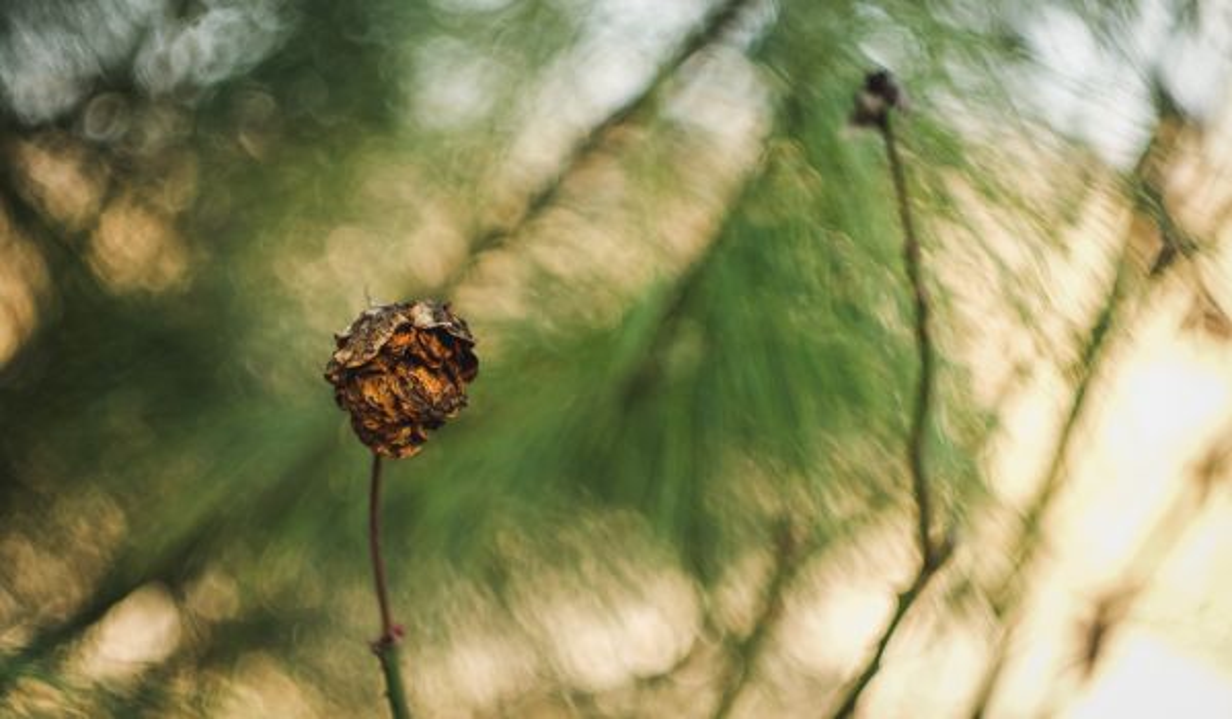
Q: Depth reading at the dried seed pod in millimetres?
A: roughly 453 millimeters
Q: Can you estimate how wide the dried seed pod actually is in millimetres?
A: roughly 34 millimeters
